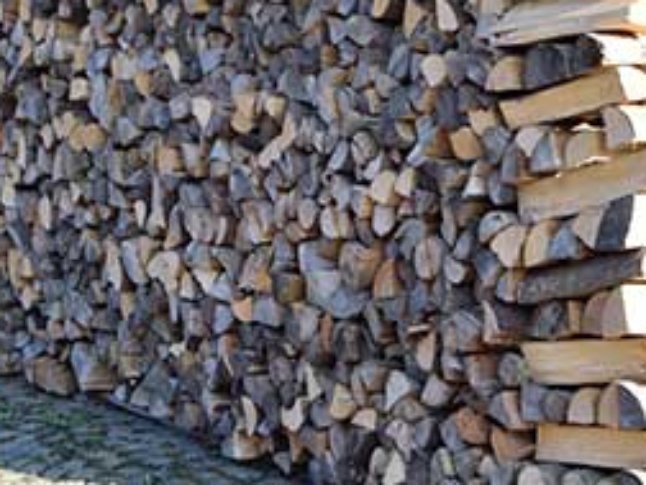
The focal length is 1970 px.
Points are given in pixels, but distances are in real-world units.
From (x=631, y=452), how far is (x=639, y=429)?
98 millimetres

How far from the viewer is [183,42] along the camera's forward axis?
772 centimetres

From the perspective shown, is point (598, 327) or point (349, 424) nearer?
point (598, 327)

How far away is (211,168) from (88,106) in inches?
40.3

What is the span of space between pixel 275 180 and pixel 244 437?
982mm

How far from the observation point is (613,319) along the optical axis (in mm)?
5554

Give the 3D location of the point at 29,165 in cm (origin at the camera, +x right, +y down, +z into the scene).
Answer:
(-131, -34, 876)

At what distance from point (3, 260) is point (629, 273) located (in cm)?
420

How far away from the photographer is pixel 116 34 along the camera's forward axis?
26.8ft

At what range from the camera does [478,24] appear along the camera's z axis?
6.02 meters

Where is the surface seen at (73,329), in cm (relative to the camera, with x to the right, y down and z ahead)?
(-108, 38, 852)

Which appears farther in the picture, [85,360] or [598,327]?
[85,360]

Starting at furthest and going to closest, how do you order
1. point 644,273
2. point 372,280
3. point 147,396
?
point 147,396, point 372,280, point 644,273

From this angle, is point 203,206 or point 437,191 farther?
point 203,206

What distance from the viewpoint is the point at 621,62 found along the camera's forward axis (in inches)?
218

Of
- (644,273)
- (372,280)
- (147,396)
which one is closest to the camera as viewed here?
(644,273)

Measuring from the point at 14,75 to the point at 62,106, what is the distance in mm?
426

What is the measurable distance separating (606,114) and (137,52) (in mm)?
2893

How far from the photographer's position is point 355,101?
6686 mm

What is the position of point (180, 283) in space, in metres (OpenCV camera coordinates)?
(-0.56, 0.16, 7.74)

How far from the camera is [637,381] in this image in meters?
5.61

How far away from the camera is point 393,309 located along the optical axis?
6.55 meters

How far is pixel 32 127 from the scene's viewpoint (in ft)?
28.6
